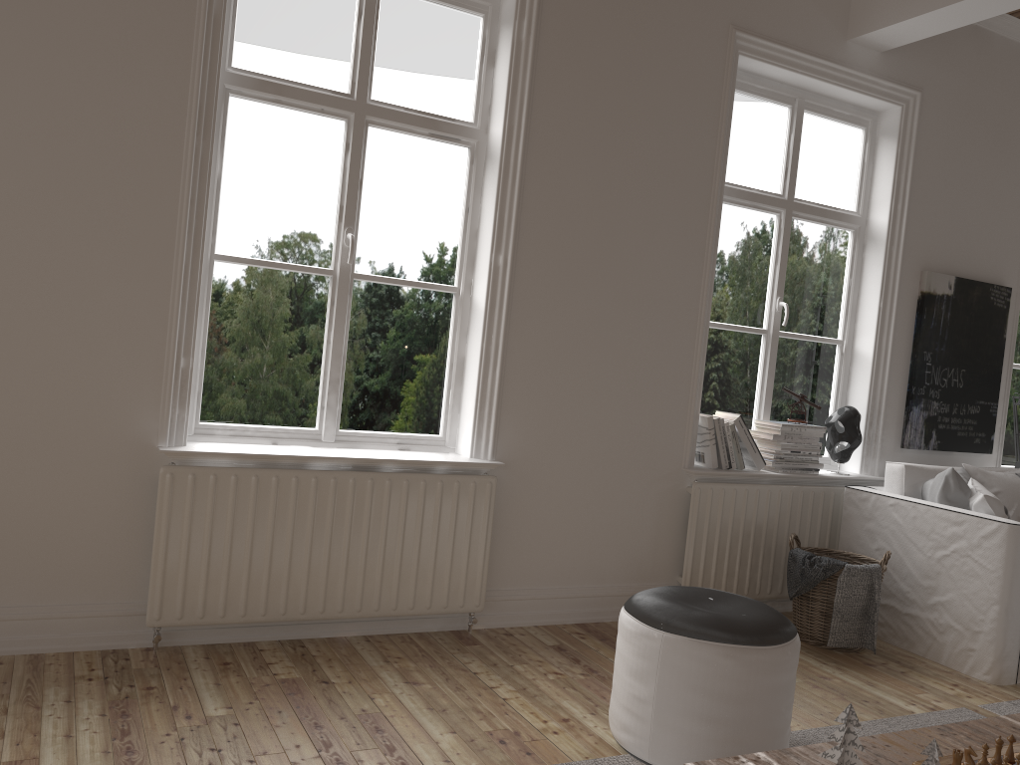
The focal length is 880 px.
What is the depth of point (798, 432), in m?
4.239
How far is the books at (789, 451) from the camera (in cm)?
425.1
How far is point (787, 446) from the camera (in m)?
4.252
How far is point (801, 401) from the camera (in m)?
4.188
